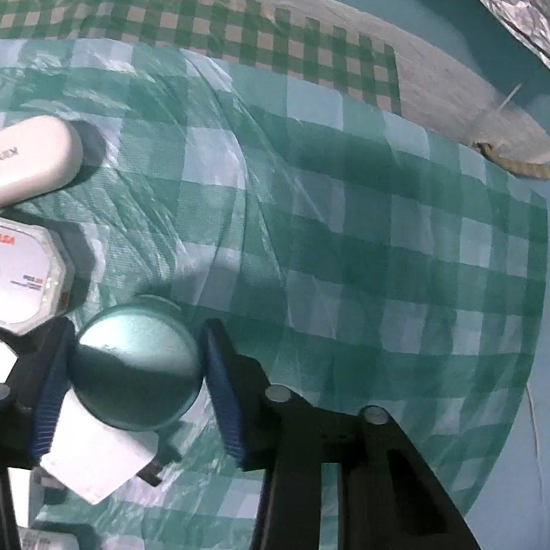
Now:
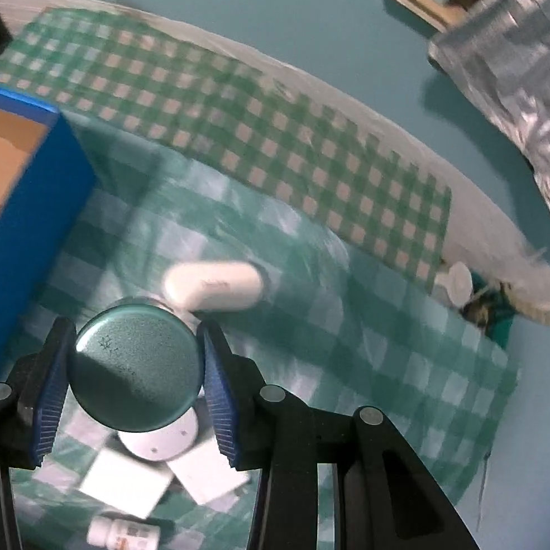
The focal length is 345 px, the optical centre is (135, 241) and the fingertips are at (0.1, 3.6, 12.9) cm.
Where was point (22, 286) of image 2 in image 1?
out of view
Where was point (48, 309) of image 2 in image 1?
out of view
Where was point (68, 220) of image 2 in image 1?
out of view
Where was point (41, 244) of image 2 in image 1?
out of view
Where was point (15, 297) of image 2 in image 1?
out of view
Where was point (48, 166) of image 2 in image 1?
out of view
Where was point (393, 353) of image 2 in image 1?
[360, 202]
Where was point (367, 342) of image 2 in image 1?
[307, 190]
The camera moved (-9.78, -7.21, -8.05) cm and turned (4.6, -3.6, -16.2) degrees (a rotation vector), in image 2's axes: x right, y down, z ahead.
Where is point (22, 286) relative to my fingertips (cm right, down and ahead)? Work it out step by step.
Same point in image 1: out of view, so can't triangulate
Depth ≈ 24.8 cm
Right of the camera ≈ -8.5 cm
Down from the camera ≈ 3.4 cm
From the fingertips = (right, down, depth) - fingertips = (-8.5, 3.4, 24.8) - (0.1, 3.6, 12.9) = (-8.6, -0.2, 11.9) cm
Between the fingers? no
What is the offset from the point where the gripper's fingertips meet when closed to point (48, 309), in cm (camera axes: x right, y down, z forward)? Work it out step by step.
Same point in image 1: out of view, so can't triangulate
Depth ≈ 27.2 cm
Right of the camera ≈ -7.1 cm
Down from the camera ≈ 5.5 cm
From the fingertips = (right, down, depth) - fingertips = (-7.1, 5.5, 27.2) - (0.1, 3.6, 12.9) = (-7.2, 1.9, 14.3) cm
Between the fingers? no
